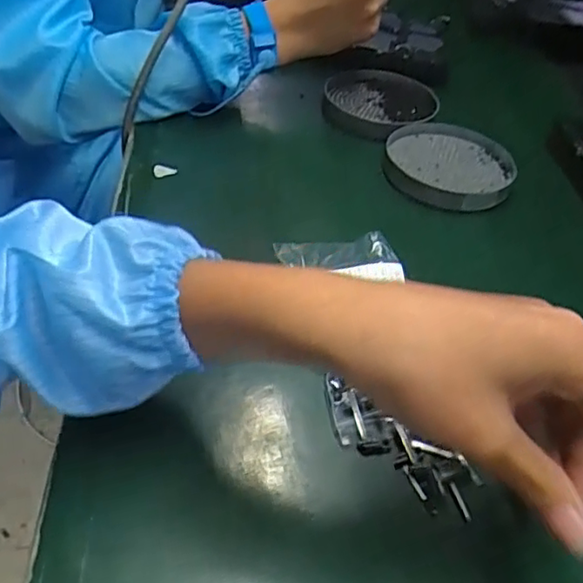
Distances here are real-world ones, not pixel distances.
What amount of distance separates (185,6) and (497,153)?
0.305m

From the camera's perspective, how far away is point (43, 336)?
0.851 feet

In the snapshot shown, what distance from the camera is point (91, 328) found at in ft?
0.842

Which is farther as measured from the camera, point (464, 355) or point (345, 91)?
point (345, 91)

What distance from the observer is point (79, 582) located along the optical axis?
27.3 centimetres

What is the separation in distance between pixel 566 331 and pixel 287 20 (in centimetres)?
44.4

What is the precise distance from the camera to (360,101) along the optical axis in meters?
0.630

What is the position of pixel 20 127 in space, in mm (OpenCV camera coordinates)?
(-260, -157, 597)

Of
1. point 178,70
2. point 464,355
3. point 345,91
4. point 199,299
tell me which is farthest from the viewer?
point 345,91

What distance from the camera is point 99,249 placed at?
0.853 feet

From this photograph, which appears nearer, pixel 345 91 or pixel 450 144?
pixel 450 144

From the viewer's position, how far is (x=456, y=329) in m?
0.222

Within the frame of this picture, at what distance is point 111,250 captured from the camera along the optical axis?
264 millimetres

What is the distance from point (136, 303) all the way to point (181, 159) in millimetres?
358

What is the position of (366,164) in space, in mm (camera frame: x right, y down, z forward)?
(68, -116, 565)

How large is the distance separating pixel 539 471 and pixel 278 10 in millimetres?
475

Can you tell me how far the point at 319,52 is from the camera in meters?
0.584

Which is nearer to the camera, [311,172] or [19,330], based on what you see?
[19,330]

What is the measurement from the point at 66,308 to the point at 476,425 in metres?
0.165

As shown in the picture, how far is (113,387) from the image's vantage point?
0.280 metres

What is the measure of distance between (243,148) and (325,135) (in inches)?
3.42

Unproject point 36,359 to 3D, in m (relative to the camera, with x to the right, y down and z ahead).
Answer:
(-0.108, 0.029, 0.264)

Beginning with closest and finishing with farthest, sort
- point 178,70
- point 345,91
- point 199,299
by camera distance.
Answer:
point 199,299 < point 178,70 < point 345,91
